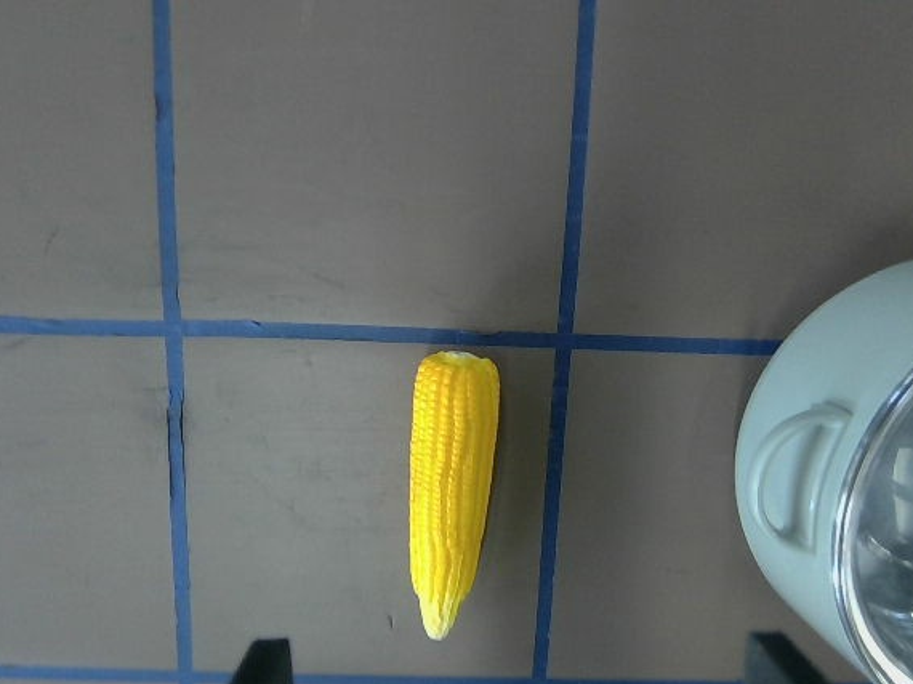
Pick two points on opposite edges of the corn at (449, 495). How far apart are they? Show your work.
Real size ~ 4.6 cm
Opposite edges: (410, 493), (487, 498)
Apparent size = sqrt((487 - 410)**2 + (498 - 493)**2) = 77 px
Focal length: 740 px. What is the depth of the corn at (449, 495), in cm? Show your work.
Distance from the camera = focal length * real size / apparent size = 740 * 4.6 / 77 = 44.2 cm
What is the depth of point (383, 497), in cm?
48.1
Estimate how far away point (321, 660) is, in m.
0.503
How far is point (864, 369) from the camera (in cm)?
35.8
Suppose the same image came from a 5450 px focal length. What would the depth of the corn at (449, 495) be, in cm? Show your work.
Distance from the camera = focal length * real size / apparent size = 5450 * 4.6 / 77 = 325.6 cm
